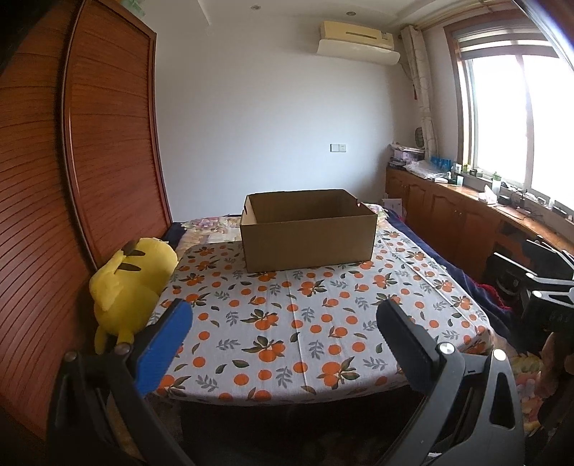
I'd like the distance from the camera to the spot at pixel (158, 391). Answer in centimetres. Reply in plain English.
Somewhere near 22.6 centimetres.
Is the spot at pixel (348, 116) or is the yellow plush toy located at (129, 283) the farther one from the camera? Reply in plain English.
The spot at pixel (348, 116), I'd say.
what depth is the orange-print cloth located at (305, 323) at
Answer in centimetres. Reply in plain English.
The orange-print cloth located at (305, 323) sits about 35.7 centimetres away.
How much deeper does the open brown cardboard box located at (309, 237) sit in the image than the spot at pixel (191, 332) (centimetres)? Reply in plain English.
Around 13.2 centimetres, I think.
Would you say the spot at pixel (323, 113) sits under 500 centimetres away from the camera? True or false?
True.
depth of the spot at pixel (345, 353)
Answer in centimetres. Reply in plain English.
The camera is 29.3 centimetres from the spot at pixel (345, 353).
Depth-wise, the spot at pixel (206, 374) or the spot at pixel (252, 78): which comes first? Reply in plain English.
The spot at pixel (206, 374) is nearer.
